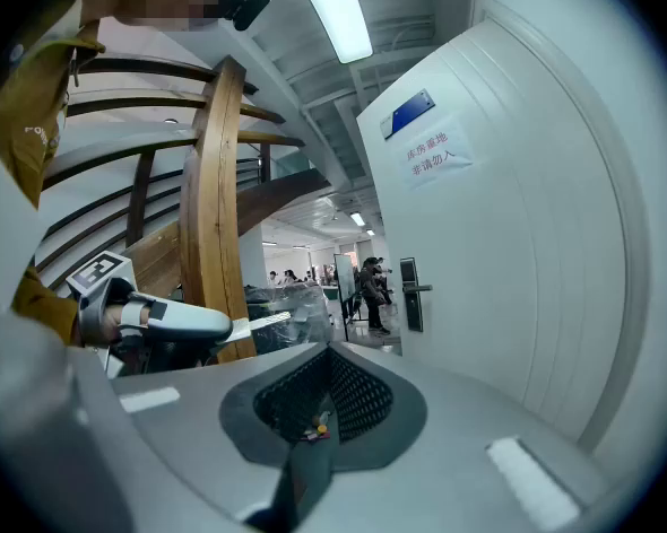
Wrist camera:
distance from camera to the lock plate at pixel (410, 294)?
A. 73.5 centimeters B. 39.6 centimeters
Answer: A.
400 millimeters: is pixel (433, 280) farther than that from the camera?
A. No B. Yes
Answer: B.
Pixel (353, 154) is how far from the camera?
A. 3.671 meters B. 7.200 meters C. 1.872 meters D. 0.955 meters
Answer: C.
